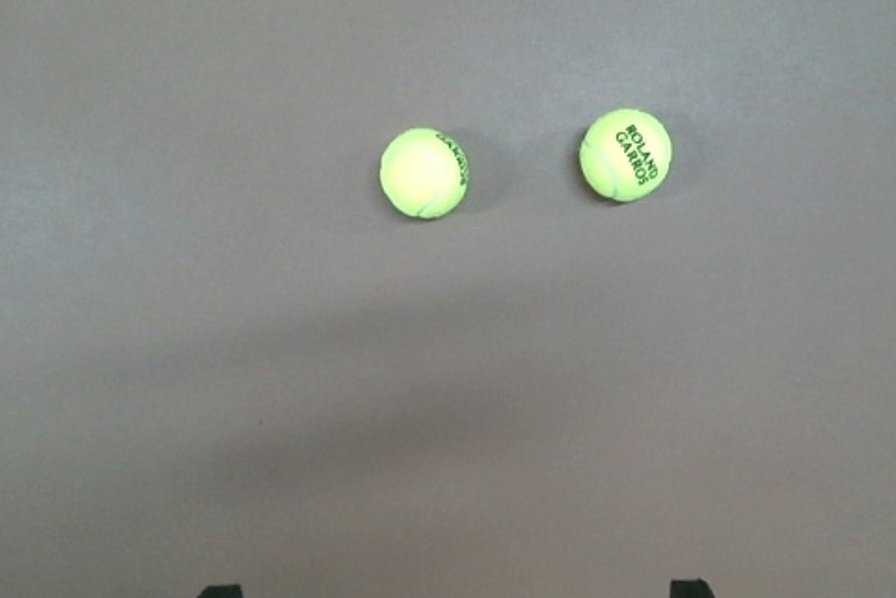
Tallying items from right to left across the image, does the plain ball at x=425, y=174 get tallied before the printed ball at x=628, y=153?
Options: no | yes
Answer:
no
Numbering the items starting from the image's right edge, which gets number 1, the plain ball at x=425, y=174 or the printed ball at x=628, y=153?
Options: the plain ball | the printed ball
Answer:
the printed ball
